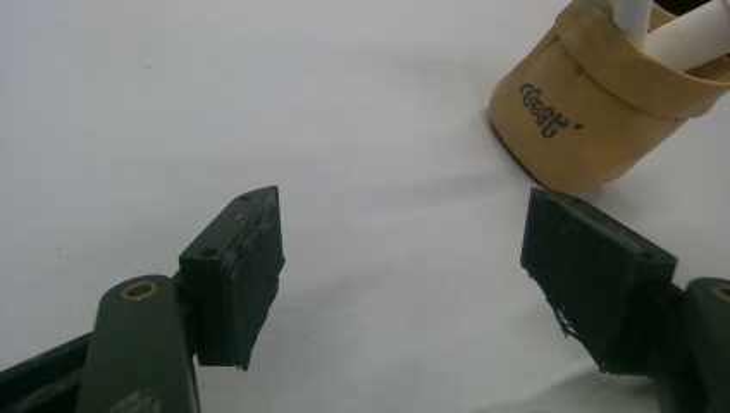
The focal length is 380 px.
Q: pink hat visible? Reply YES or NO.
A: NO.
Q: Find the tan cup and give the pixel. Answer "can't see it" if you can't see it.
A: column 584, row 121
